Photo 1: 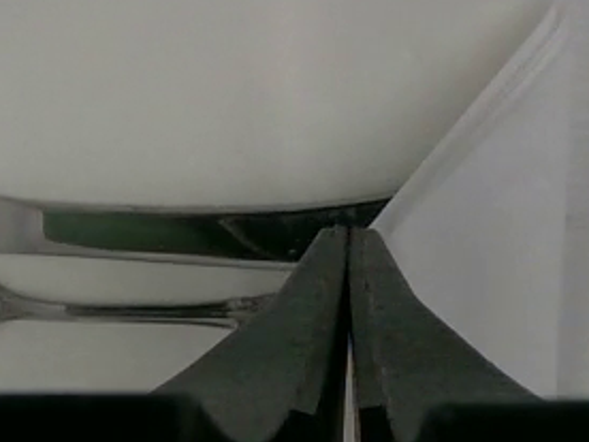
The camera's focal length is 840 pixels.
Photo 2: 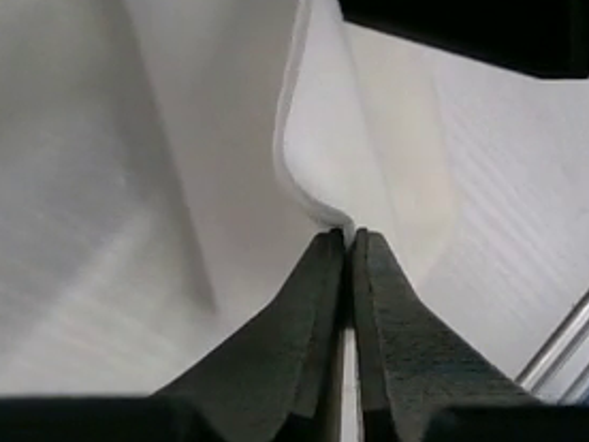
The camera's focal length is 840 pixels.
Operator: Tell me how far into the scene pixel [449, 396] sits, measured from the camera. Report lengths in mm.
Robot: Depth: 81 millimetres.
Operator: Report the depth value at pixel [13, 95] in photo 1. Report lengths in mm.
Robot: Roughly 197 millimetres from the viewpoint.
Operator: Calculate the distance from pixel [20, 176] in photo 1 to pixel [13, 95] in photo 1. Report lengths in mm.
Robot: About 19 millimetres.
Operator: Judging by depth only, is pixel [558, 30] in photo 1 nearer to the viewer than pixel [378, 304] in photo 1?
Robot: No
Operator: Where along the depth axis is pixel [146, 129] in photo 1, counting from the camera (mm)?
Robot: 194 millimetres.
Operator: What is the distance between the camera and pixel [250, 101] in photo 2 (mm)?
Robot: I'd estimate 186 millimetres.
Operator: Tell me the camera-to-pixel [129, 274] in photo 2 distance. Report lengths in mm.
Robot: It's about 200 millimetres away.
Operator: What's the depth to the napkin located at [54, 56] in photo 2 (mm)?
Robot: It's about 162 millimetres away.
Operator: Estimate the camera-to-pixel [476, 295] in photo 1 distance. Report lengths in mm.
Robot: 192 millimetres from the camera.
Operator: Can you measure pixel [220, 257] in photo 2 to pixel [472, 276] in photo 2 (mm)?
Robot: Approximately 108 millimetres.
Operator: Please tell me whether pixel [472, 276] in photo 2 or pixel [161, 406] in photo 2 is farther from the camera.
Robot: Farther: pixel [472, 276] in photo 2
